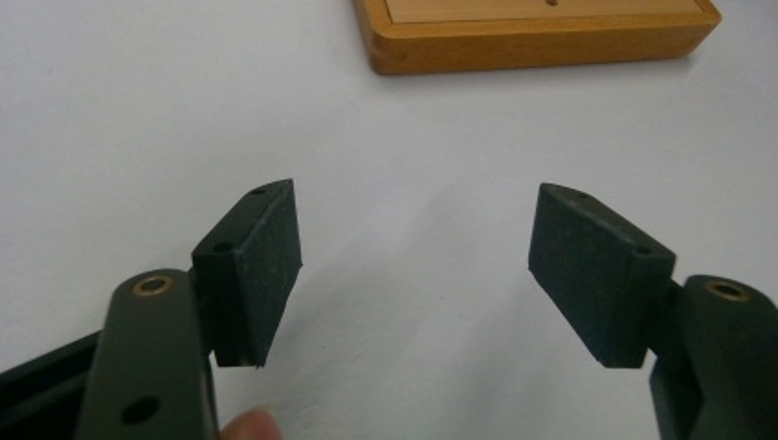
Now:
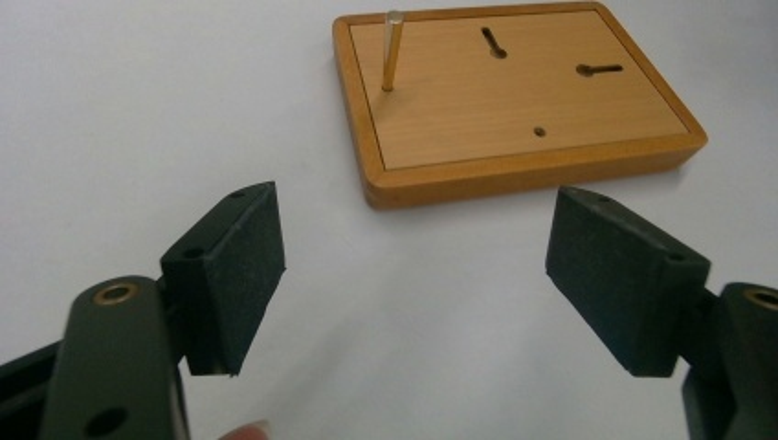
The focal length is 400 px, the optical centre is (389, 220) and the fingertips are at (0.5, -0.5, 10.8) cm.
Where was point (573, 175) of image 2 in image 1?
[584, 48]
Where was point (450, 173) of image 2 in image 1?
[460, 30]
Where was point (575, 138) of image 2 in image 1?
[588, 9]
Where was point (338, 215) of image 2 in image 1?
[342, 79]
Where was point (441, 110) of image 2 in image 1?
out of view
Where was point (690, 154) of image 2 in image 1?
[704, 36]
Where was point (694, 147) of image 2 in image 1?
[708, 25]
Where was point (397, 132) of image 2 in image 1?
out of view
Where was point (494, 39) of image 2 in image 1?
out of view
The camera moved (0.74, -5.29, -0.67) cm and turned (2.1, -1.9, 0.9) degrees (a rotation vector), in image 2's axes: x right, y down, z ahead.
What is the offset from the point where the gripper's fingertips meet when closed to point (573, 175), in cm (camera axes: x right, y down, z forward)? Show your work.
In image 1: (584, 48)
Lens distortion: small
Corrected for the turn = (584, 48) rotated by (-2.1, 1.9, -0.9) degrees = (595, 59)
Parallax in y = 59 − 175 = -116 px
Pixels from centre = 59 − 220 = -161 px
Depth = (focal length × move down − pixels from centre × move ahead) ÷ parallax = (400 × (-5.29) − (-161) × (-0.67)) ÷ (-116) = (-2116 − 107.87) ÷ (-116) = -2223.87 ÷ (-116) = 19.2 cm
Right of the camera = (x − centre x) × depth ÷ focal length = (573 − 389) × 19.2 ÷ 400 = 8.8 cm
Down from the camera = (y − centre y) × depth ÷ focal length = (175 − 220) × 19.2 ÷ 400 = -2.2 cm
From the fingertips = (right, down, depth) − fingertips = (8.8, -2.2, 19.2) − (0.5, -0.5, 10.8) = (8.3, -1.7, 8.4) cm
Would closing now pinch that exact spot? no
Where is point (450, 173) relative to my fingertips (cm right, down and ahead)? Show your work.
In image 1: (460, 30)
Lens distortion: small
Corrected for the turn = (460, 30) rotated by (-2.1, 1.9, -0.9) degrees = (470, 45)
Parallax in y = 45 − 173 = -128 px
Pixels from centre = 45 − 220 = -175 px
Depth = (focal length × move down − pixels from centre × move ahead) ÷ parallax = (400 × (-5.29) − (-175) × (-0.67)) ÷ (-128) = (-2116 − 117.25) ÷ (-128) = -2233.25 ÷ (-128) = 17.4 cm
Right of the camera = (x − centre x) × depth ÷ focal length = (450 − 389) × 17.4 ÷ 400 = 2.7 cm
Down from the camera = (y − centre y) × depth ÷ focal length = (173 − 220) × 17.4 ÷ 400 = -2.0 cm
From the fingertips = (right, down, depth) − fingertips = (2.7, -2.0, 17.4) − (0.5, -0.5, 10.8) = (2.2, -1.5, 6.6) cm
Would closing now pinch that exact spot? no
